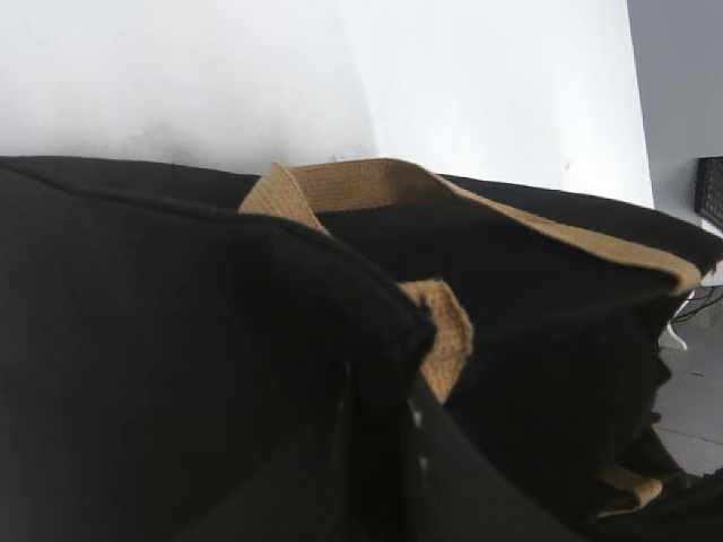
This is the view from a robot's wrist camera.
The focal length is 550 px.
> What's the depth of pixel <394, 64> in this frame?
34.4 cm
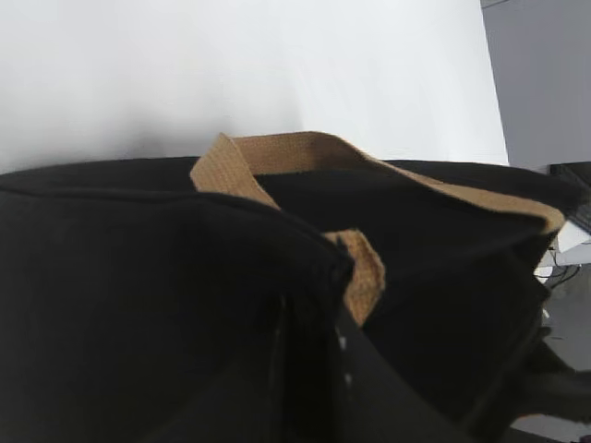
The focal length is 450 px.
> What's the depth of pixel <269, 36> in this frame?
32.1 cm
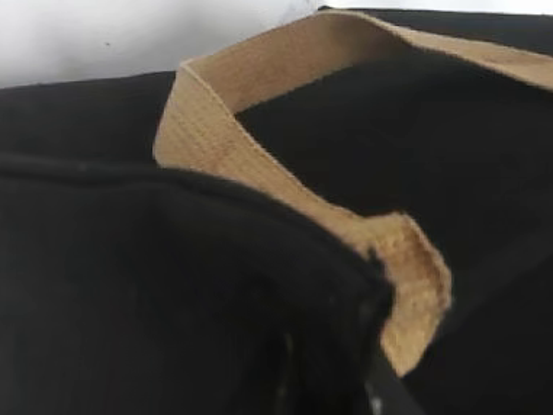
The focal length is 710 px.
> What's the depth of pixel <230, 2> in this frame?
31.5 cm
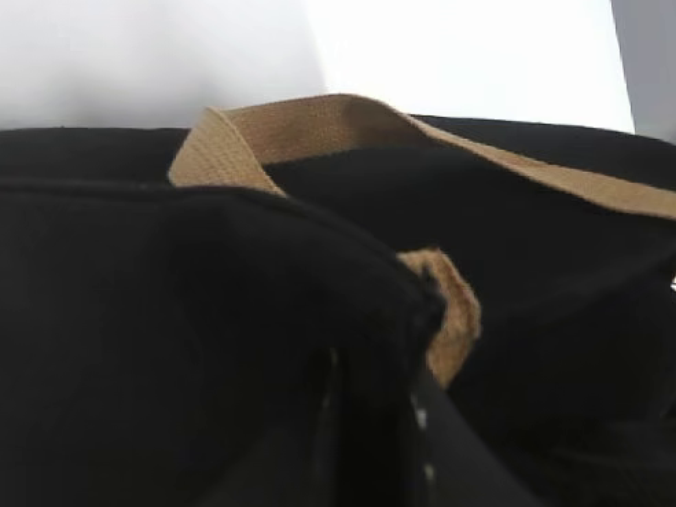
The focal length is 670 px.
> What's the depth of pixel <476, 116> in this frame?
40.9 cm
